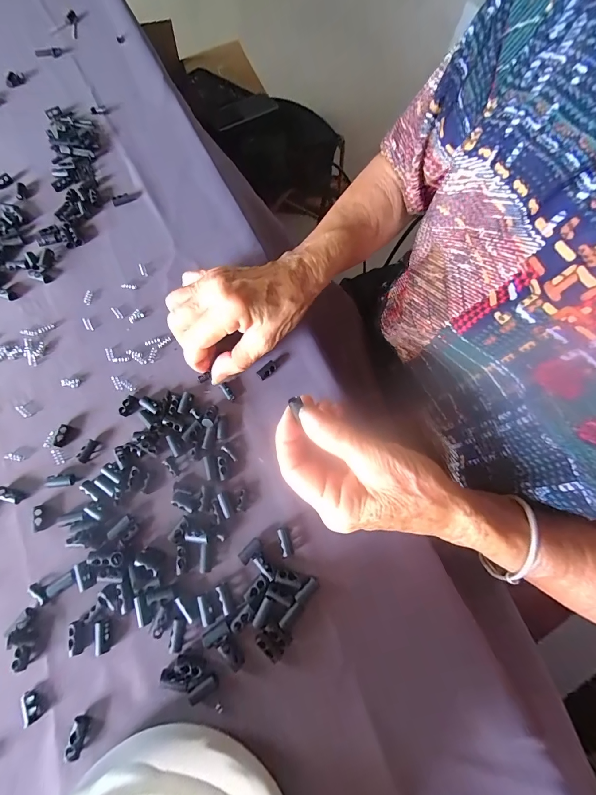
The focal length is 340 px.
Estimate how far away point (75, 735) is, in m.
0.200
